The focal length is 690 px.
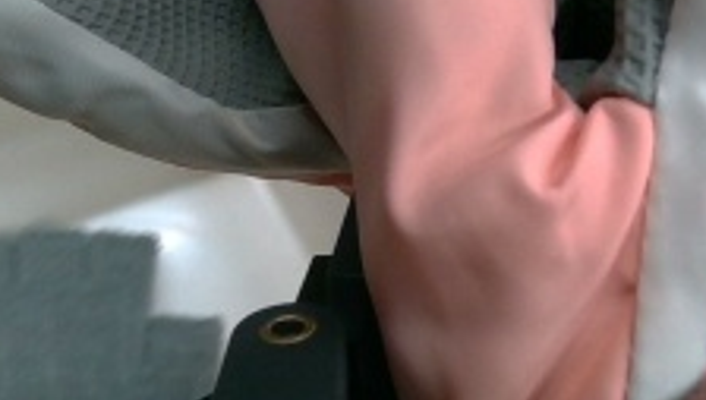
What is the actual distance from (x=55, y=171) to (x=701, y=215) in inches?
11.37

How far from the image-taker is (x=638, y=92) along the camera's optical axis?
2.46 inches

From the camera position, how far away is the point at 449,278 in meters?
0.068

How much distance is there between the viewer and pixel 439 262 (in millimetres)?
68

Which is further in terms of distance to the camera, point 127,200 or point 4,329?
point 127,200

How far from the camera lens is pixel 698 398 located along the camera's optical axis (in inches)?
2.67

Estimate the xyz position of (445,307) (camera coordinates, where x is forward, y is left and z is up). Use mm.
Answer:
(69, -10, -11)

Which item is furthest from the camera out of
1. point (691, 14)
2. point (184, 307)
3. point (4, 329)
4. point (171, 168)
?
point (171, 168)

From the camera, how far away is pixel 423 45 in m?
0.064

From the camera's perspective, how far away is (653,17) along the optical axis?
6.2cm

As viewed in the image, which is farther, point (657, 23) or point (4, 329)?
point (4, 329)

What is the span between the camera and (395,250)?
0.227 feet

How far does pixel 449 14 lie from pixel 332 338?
0.035 meters

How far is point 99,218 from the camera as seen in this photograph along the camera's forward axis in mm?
304

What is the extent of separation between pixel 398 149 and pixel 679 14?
0.029 metres

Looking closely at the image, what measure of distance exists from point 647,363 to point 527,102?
2.9 cm

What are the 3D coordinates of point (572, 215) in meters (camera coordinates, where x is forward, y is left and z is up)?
(0.062, -0.021, -0.002)
